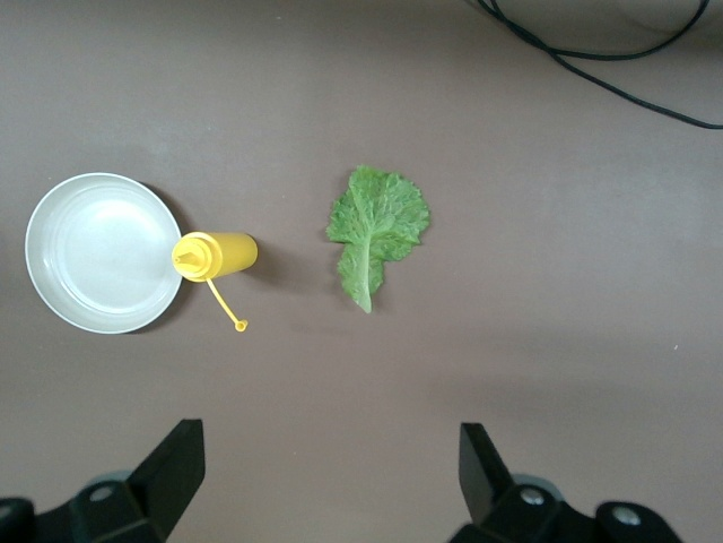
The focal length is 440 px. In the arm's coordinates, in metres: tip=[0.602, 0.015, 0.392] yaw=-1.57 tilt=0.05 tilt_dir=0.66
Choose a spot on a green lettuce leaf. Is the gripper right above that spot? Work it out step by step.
Green lettuce leaf: pixel (380, 217)
Spot straight below the gripper: (362, 299)
Error right in the image ≈ 0.022 m
Error up in the image ≈ 0.099 m
Image right, in the arm's axes = (cos(yaw), sin(yaw)) = (cos(-1.57), sin(-1.57)) = (0.001, -1.000)
Image up, in the arm's axes = (-sin(yaw), cos(yaw)) = (1.000, 0.001)
Move = error right × image right + error up × image up = 0.022 × (0.001, -1.000) + 0.099 × (1.000, 0.001) = (0.099, -0.022) m
Goal = tip + move = (0.602, 0.015) + (0.099, -0.022) = (0.701, -0.007) m
Distance to move = √(0.099² + (-0.022)²) = 0.101 m
Lined up (within 0.02 m)? 0.101 ≥ 0.02, so no
